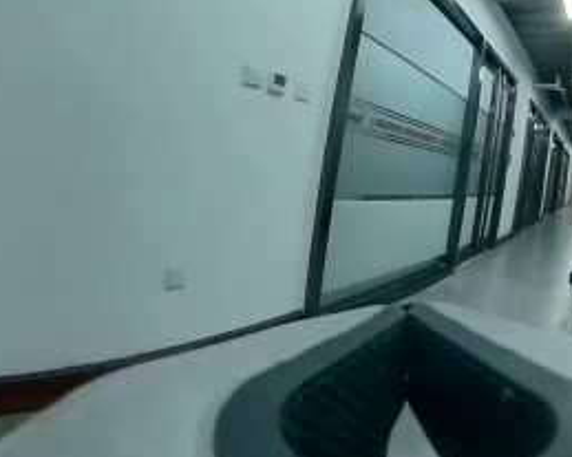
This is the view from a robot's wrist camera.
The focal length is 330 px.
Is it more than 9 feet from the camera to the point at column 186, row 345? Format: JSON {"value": false}
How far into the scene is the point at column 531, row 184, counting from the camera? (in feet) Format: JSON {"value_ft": 13.4}
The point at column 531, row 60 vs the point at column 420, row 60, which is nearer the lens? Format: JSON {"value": "point at column 420, row 60"}
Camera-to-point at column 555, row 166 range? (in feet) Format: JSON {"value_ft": 12.8}
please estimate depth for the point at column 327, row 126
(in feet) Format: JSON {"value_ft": 5.8}
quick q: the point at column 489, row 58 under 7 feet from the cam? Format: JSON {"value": false}
